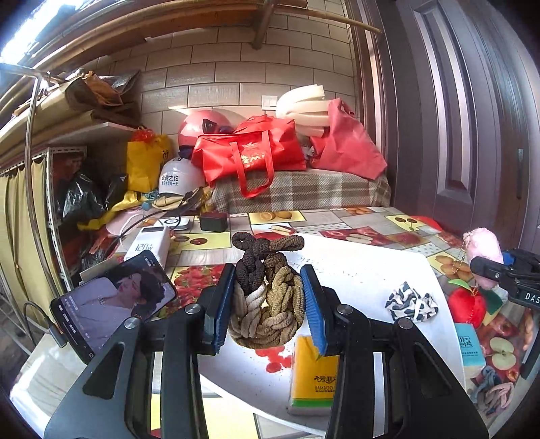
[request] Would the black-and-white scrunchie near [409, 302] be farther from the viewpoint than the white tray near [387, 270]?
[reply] no
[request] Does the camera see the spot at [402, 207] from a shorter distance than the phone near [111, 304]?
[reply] no
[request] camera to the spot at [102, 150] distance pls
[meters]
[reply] The spot at [102, 150] sits about 0.796 meters away.
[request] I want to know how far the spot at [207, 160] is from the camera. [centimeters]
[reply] Maybe 70.8 centimeters.
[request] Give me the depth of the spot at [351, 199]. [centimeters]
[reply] That's 77.9 centimeters.
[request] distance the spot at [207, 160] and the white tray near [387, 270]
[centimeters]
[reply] approx 65.8 centimeters
